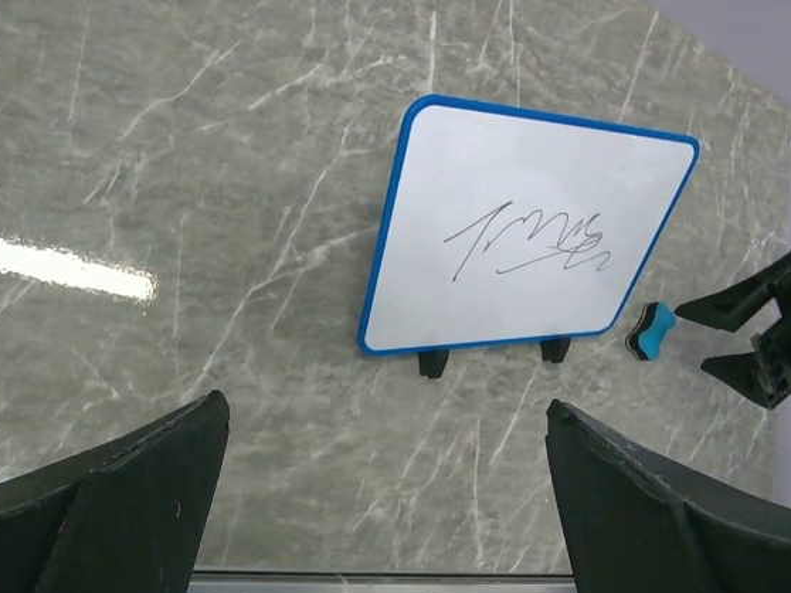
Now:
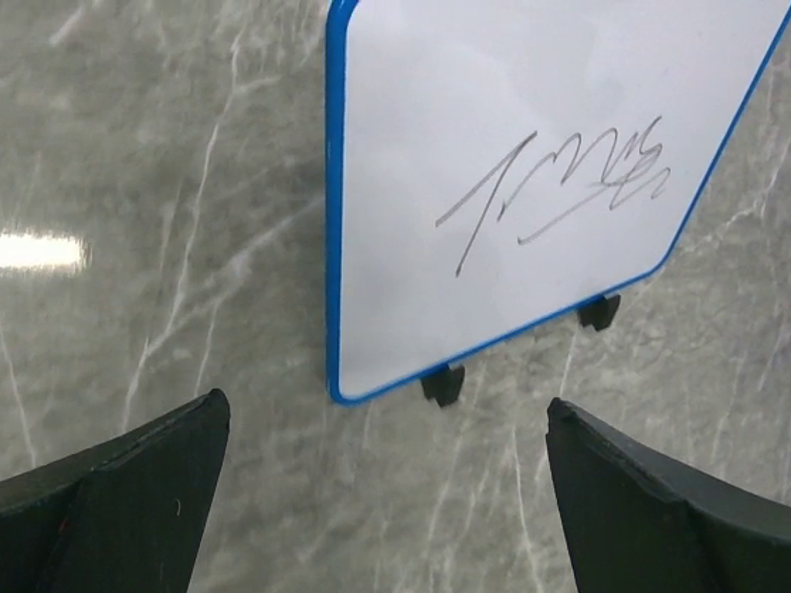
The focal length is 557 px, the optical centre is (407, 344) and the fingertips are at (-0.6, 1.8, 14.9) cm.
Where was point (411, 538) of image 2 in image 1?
[390, 471]
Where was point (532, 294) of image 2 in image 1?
[505, 314]
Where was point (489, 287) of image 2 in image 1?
[475, 298]
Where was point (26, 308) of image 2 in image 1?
[196, 244]
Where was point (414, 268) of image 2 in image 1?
[426, 268]
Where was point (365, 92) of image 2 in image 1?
[417, 157]
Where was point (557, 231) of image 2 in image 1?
[525, 273]
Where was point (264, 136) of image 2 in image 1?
[351, 182]
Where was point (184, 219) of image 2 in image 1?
[294, 217]
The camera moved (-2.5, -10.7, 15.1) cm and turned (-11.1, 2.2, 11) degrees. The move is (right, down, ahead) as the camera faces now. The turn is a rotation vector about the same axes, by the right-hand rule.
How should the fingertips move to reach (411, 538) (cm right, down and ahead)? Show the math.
Same point in image 1: (390, 471)
Lens distortion: small
Corrected for the turn = (390, 471) rotated by (11.1, -2.2, -11) degrees = (383, 365)
Shift in y = 365 - 538 = -173 px
Pixels from centre = 365 - 344 = 21 px
Depth = (focal length * move down - pixels from centre * move ahead) / shift = (557 * (-10.7) - 21 * 15.1) / (-173) = (-5959.9 - 317.1) / (-173) = -6277 / (-173) = 36.3 cm
Right of the camera = (x - centre x) * depth / focal length = (411 - 407) * 36.3 / 557 = 0.3 cm
Down from the camera = (y - centre y) * depth / focal length = (538 - 344) * 36.3 / 557 = 12.6 cm
Offset = (right, down, depth) - fingertips = (0.3, 12.6, 36.3) - (-0.6, 1.8, 14.9) = (0.9, 10.8, 21.4) cm
Would the fingertips close on that exact spot? no
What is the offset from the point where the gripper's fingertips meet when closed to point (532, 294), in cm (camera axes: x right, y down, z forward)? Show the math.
Same point in image 1: (505, 314)
Lens distortion: small
Corrected for the turn = (505, 314) rotated by (11.1, -2.2, -11) degrees = (468, 188)
Shift in y = 188 - 294 = -106 px
Pixels from centre = 188 - 344 = -156 px
Depth = (focal length * move down - pixels from centre * move ahead) / shift = (557 * (-10.7) - (-156) * 15.1) / (-106) = (-5959.9 - (-2355.6)) / (-106) = -3604.3 / (-106) = 34.0 cm
Right of the camera = (x - centre x) * depth / focal length = (532 - 407) * 34.0 / 557 = 7.6 cm
Down from the camera = (y - centre y) * depth / focal length = (294 - 344) * 34.0 / 557 = -3.1 cm
Offset = (right, down, depth) - fingertips = (7.6, -3.1, 34.0) - (-0.6, 1.8, 14.9) = (8.2, -4.9, 19.1) cm
Would the fingertips close on that exact spot? no
